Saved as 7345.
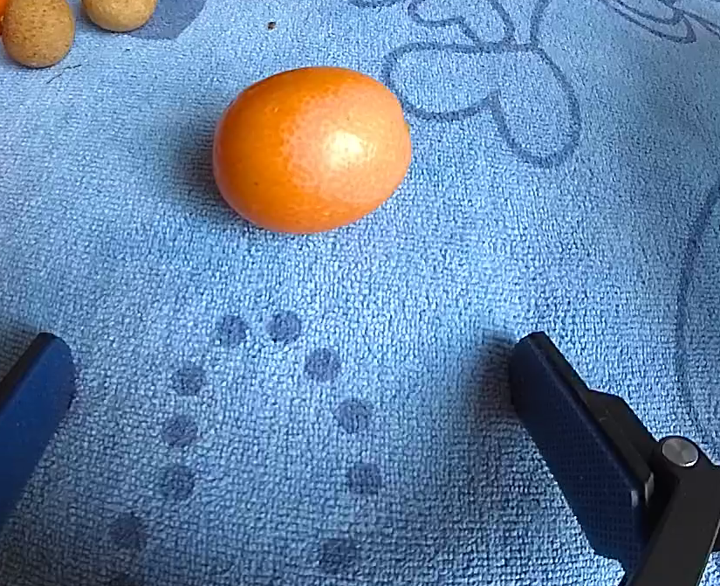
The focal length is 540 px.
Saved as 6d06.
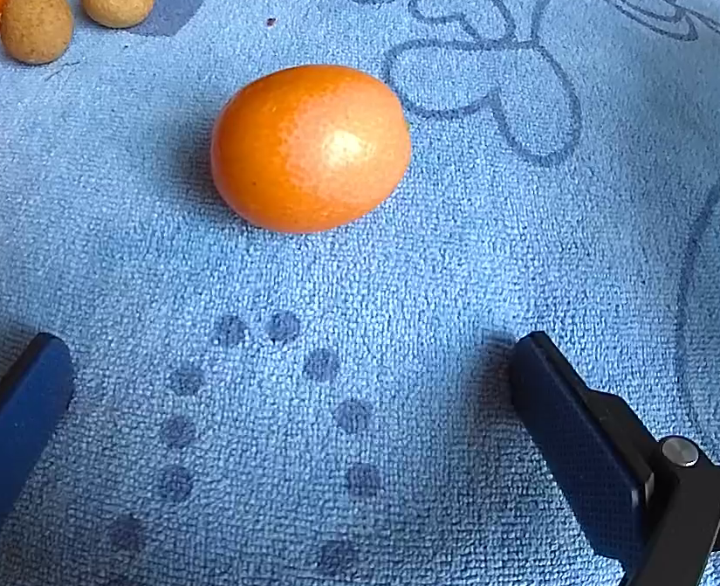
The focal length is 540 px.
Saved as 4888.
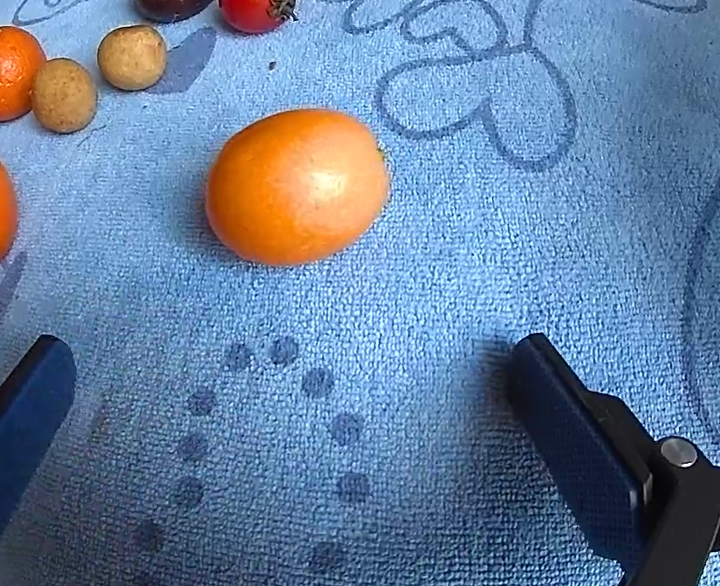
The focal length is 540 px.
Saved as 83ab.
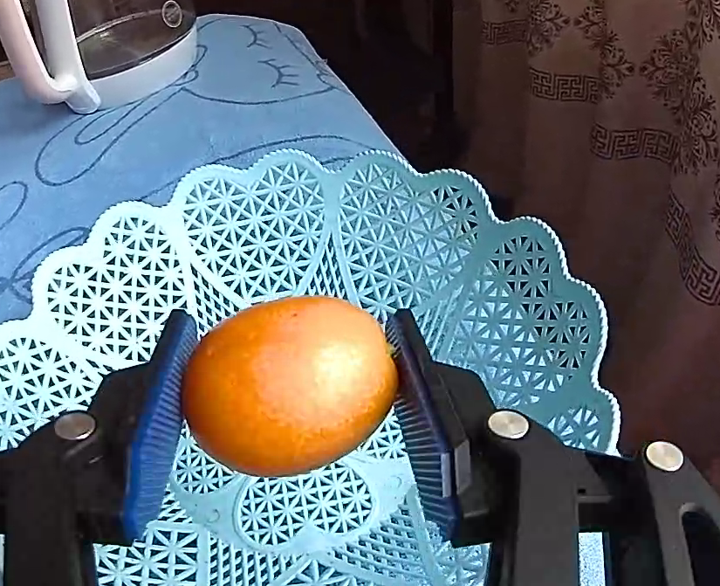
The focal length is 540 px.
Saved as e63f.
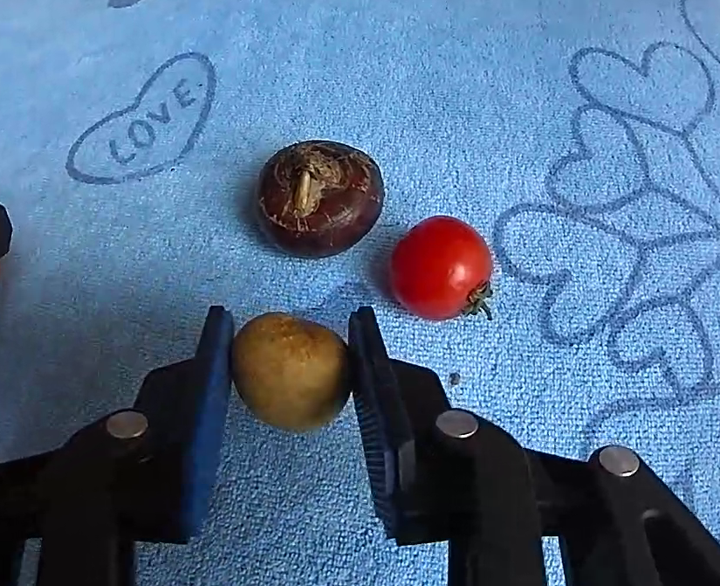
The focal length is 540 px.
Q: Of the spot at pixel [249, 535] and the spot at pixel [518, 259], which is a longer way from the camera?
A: spot at pixel [518, 259]
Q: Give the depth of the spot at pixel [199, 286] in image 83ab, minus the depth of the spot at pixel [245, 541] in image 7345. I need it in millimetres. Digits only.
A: 141
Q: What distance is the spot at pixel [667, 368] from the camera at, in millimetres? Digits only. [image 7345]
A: 119
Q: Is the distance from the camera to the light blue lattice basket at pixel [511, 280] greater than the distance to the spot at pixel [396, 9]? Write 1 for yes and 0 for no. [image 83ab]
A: 0
